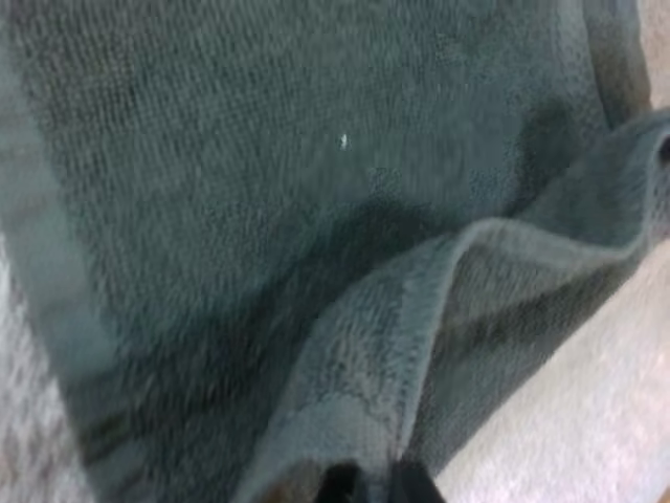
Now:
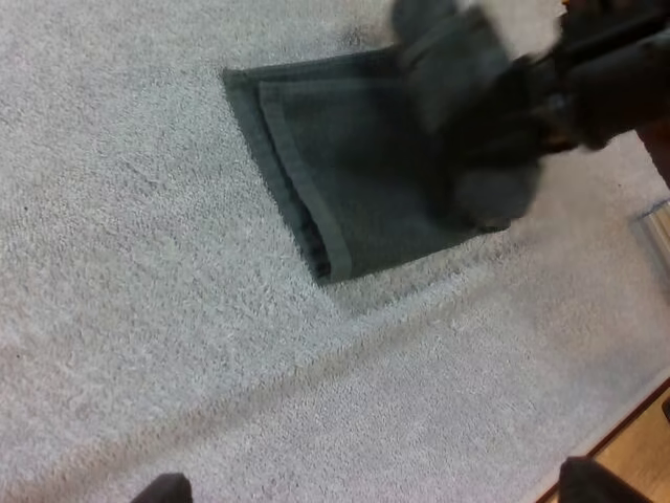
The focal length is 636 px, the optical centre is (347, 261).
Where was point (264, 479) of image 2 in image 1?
out of view
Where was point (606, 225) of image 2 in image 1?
out of view
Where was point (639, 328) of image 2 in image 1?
out of view
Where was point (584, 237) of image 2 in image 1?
out of view
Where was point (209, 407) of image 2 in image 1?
out of view
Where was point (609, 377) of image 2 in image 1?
out of view
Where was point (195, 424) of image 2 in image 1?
out of view
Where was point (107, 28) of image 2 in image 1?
out of view
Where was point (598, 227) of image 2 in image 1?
out of view
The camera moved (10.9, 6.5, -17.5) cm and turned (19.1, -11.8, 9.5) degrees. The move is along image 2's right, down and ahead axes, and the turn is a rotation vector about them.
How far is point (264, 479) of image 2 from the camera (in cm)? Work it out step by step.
Same point in image 1: out of view, so can't triangulate
Depth by eye ≈ 32.0 cm
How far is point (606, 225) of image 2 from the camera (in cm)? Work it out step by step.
Same point in image 1: out of view, so can't triangulate
Depth by eye ≈ 52.5 cm
